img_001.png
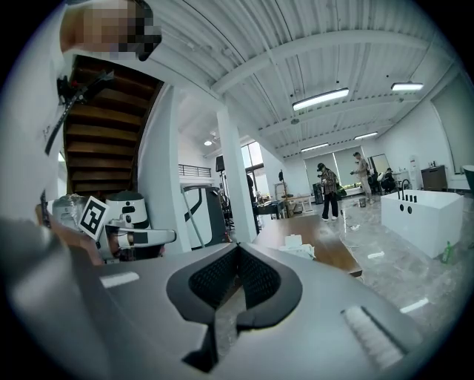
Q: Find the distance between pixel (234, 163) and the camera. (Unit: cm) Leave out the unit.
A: 161
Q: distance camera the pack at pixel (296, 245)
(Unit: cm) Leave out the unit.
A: 52
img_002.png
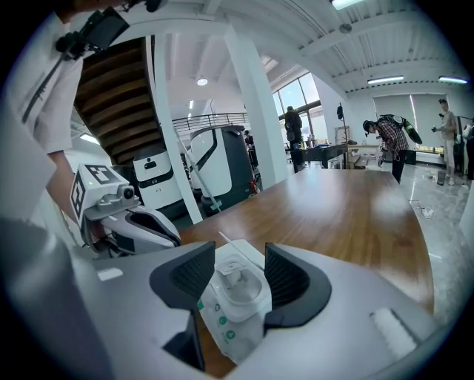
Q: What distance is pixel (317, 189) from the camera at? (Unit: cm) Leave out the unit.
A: 43
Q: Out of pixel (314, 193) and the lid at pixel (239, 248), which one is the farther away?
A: pixel (314, 193)
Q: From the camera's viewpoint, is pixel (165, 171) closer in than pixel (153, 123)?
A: Yes.
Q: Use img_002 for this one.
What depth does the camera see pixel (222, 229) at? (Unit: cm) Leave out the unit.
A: 33
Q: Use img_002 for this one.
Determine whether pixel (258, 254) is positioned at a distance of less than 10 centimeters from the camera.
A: No.
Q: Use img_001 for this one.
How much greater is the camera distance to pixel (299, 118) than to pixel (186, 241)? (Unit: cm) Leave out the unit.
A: 143
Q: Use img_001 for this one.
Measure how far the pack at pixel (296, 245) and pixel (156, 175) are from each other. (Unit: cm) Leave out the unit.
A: 160
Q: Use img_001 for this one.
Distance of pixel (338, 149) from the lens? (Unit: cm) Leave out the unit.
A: 395
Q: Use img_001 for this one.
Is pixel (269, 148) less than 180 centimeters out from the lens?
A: No.
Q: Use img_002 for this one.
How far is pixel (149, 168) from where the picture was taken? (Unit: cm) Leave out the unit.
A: 127
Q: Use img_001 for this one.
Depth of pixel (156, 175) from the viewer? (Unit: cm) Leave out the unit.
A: 121
